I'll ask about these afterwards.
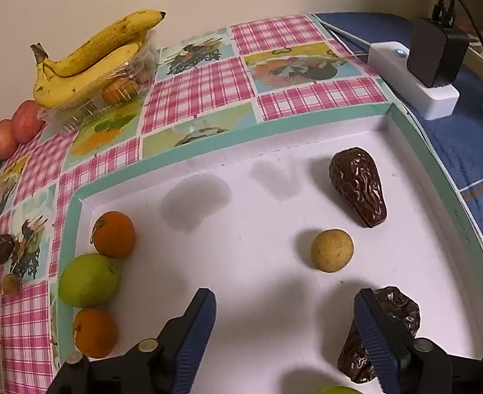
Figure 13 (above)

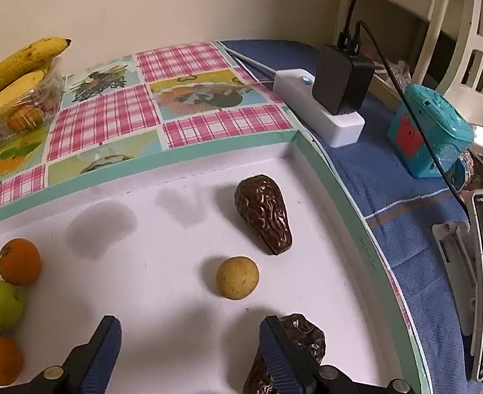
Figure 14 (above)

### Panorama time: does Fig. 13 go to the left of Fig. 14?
yes

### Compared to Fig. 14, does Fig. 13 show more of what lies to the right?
no

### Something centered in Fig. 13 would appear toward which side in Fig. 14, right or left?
left

